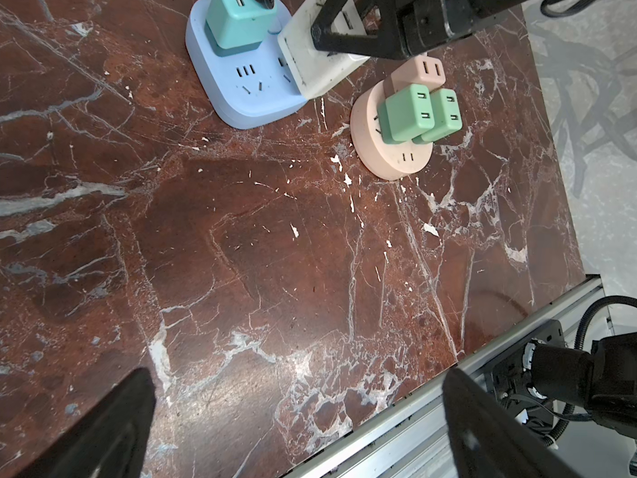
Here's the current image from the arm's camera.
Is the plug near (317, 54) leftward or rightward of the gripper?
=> Right
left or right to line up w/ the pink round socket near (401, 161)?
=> Right
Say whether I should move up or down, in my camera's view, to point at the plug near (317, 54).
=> Up
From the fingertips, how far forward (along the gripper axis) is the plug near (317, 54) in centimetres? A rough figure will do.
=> 19 centimetres
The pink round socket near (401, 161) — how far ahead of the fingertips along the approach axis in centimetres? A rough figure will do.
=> 25 centimetres
